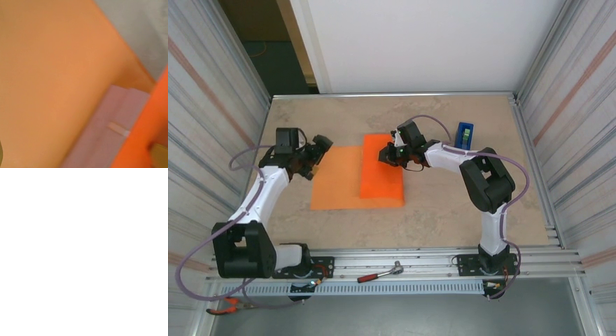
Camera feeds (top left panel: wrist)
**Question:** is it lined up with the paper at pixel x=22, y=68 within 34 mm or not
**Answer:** no

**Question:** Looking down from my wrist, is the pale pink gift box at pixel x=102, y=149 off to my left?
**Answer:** no

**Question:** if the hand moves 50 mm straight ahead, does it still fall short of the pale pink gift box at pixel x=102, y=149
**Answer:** yes

